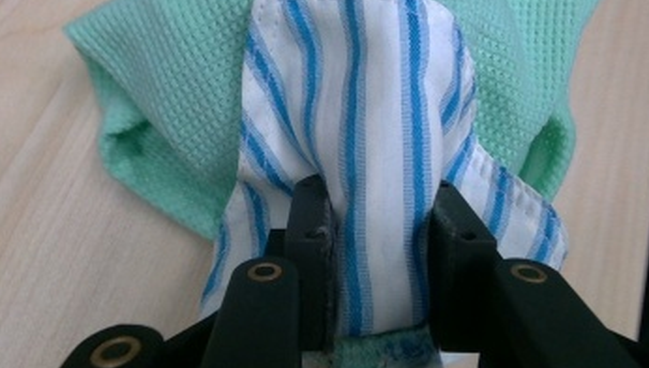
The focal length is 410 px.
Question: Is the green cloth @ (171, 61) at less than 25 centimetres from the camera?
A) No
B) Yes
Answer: B

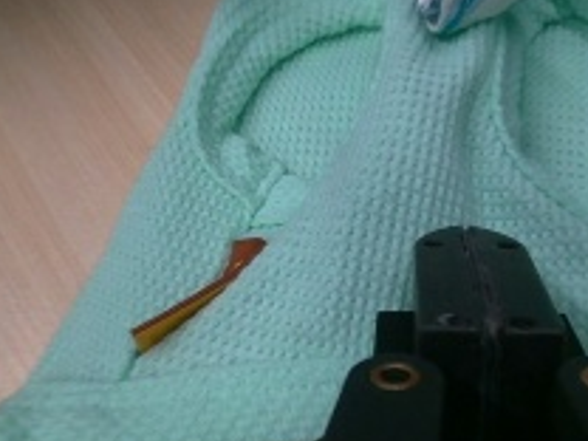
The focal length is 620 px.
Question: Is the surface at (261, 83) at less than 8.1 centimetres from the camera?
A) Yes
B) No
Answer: B

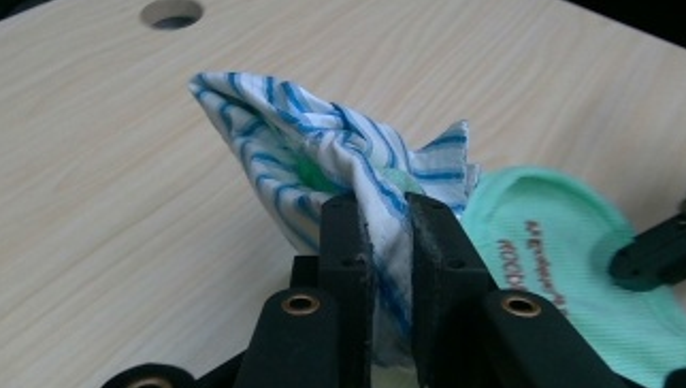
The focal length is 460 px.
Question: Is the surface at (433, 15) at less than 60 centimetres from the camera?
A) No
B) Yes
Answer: B

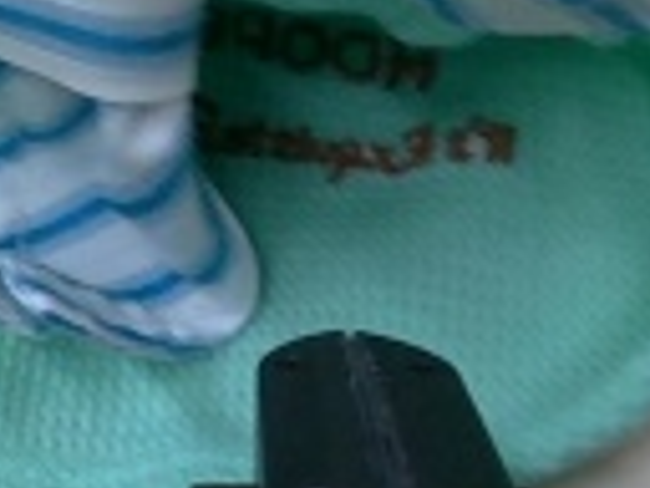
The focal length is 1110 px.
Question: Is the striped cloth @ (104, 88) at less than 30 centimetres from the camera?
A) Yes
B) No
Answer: A

